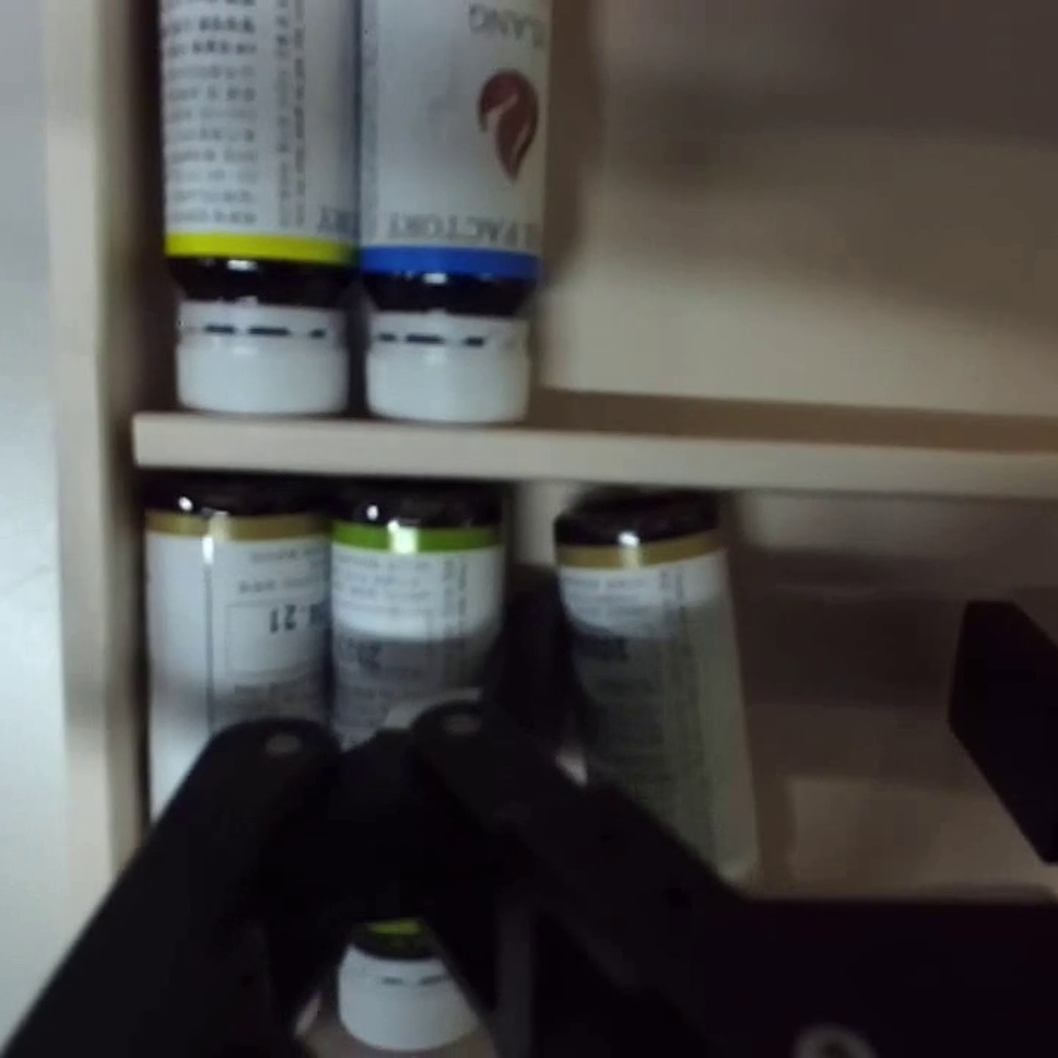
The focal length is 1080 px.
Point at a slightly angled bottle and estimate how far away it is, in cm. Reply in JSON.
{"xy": [657, 678], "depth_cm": 14.5}
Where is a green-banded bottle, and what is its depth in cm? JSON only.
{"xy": [418, 603], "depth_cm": 14.0}
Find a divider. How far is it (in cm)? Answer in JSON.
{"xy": [873, 470], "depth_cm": 14.9}
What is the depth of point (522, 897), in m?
0.10
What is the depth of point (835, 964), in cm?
7.8
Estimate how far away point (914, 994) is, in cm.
8.5
